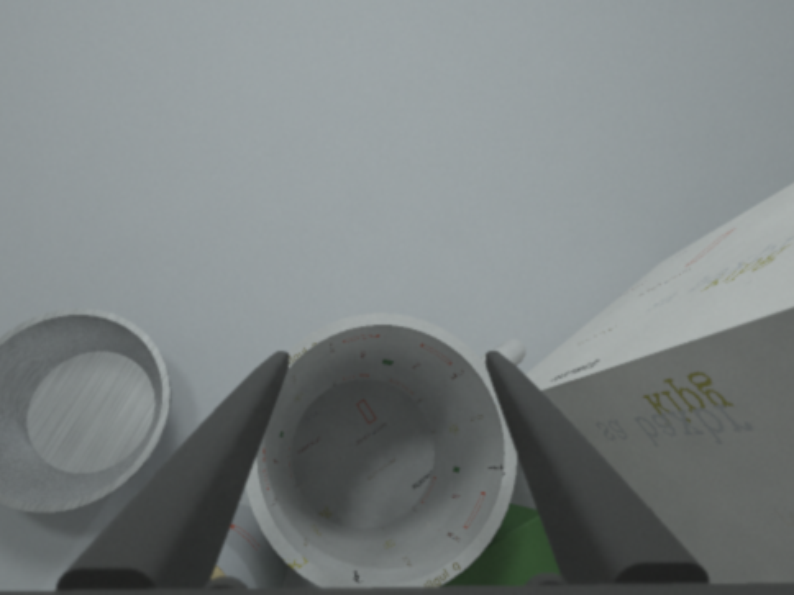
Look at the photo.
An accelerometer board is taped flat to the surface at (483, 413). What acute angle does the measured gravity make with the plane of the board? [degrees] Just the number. 1
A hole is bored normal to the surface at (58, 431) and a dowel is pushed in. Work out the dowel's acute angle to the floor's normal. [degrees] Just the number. 0
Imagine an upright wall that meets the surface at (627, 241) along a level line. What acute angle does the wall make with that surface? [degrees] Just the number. 90
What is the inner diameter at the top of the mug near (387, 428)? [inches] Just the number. 3
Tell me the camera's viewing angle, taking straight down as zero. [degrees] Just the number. 18
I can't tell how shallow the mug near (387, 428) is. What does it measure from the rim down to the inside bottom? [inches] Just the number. 4
